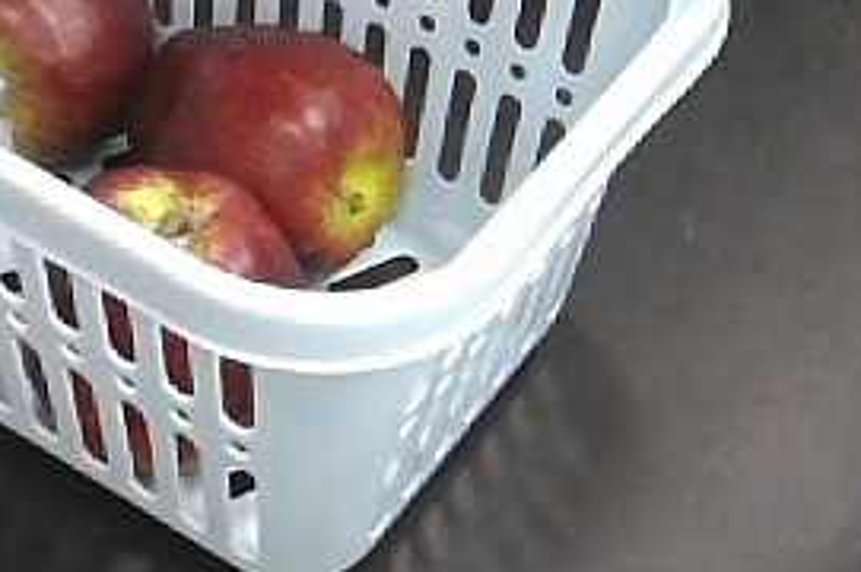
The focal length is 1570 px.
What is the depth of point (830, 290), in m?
0.557
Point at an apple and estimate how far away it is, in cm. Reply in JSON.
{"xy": [277, 109], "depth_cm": 45.8}
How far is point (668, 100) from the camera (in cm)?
38.9
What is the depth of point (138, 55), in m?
0.494
